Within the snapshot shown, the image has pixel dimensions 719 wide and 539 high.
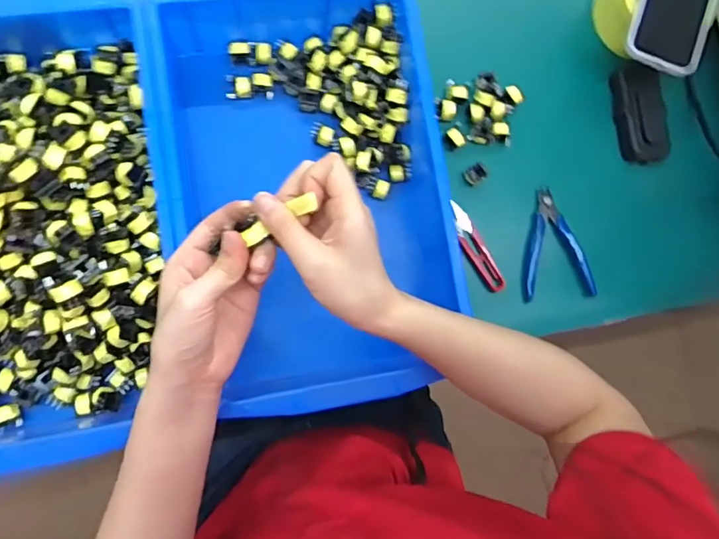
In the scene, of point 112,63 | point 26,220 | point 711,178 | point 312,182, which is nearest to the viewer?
point 312,182

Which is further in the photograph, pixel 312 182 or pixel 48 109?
pixel 48 109

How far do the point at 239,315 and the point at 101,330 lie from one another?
13.9 cm

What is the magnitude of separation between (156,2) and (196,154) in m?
0.131

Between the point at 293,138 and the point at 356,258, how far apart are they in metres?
0.230

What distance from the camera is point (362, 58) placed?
1.561 ft

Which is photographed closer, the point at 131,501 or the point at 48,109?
the point at 131,501

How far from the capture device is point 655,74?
534 mm

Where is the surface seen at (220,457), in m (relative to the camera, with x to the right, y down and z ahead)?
(-0.158, 0.214, 0.592)

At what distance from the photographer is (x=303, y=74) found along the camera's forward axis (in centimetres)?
50.5

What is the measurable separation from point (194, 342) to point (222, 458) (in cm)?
31.1

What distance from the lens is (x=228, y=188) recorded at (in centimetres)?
50.9

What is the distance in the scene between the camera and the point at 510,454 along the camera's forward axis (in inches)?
30.11

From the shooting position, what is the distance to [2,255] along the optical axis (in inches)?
16.05

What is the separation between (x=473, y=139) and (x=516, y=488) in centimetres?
51.8

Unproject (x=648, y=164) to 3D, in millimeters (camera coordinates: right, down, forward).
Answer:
(314, -114, 567)

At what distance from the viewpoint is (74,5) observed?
44.0 cm

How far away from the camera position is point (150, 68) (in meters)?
0.425

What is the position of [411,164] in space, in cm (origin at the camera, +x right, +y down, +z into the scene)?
(5.1, -10.2, 50.3)

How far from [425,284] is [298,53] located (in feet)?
0.847

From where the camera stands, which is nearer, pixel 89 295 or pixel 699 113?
pixel 89 295

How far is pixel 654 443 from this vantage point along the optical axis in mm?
370

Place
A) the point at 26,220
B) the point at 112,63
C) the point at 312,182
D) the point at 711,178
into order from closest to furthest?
the point at 312,182 < the point at 26,220 < the point at 112,63 < the point at 711,178
